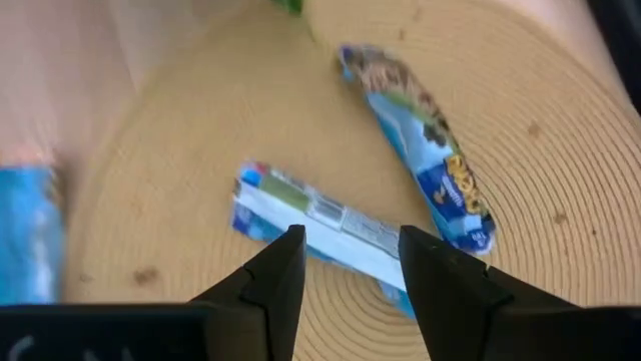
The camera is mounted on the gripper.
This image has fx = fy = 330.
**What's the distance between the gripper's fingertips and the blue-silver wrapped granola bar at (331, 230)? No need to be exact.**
2 inches, roughly.

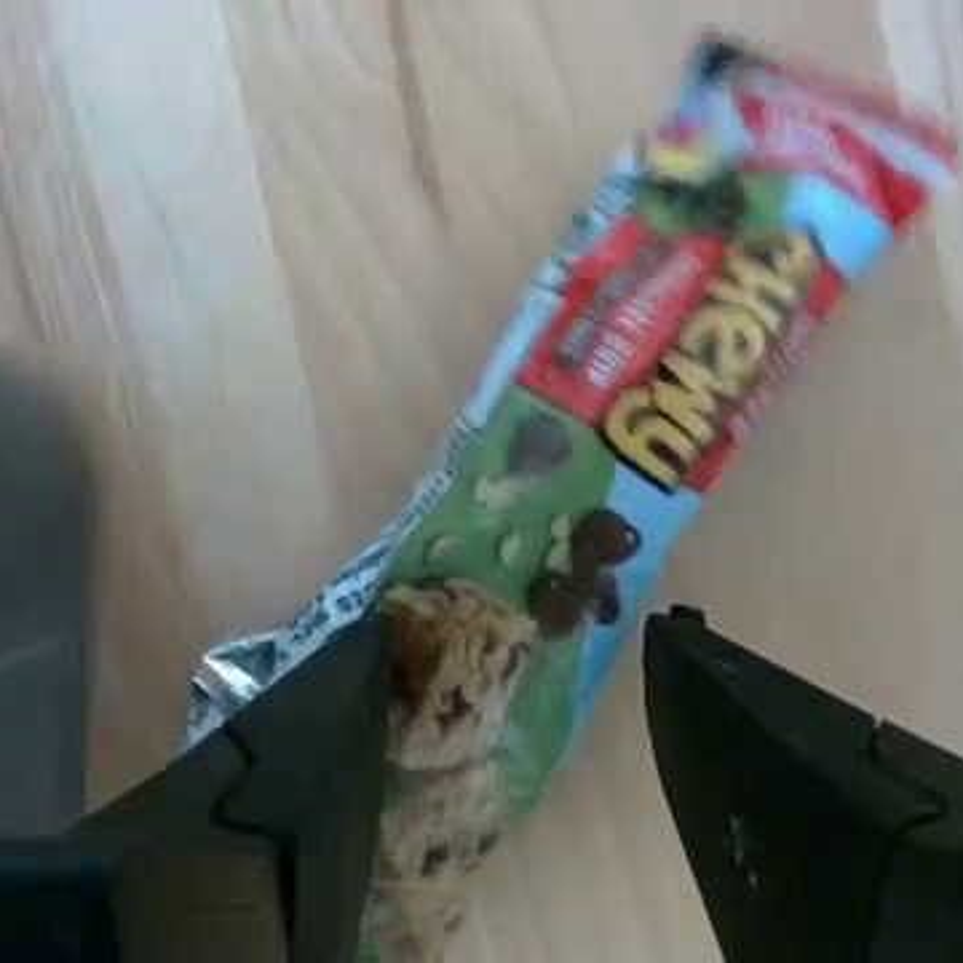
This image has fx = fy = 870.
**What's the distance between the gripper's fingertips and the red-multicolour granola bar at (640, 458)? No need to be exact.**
1 inch, roughly.

